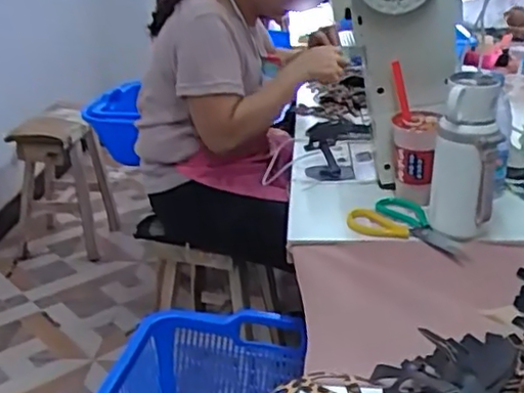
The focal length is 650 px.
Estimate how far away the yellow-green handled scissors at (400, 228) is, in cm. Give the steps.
Edge pixels: (345, 220), (467, 256)
True size across the view ~ 18.5 cm
Size in pixels = sqrt((467 - 345)**2 + (256 - 220)**2) = 127 px
Depth = focal length * true size / size in pixels = 650 * 18.5 / 127 = 94.7 cm
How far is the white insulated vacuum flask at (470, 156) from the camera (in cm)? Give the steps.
Edge pixels: (478, 72), (458, 239)
True size across the view ~ 23.1 cm
Size in pixels = sqrt((478 - 458)**2 + (239 - 72)**2) = 168 px
Depth = focal length * true size / size in pixels = 650 * 23.1 / 168 = 89.4 cm
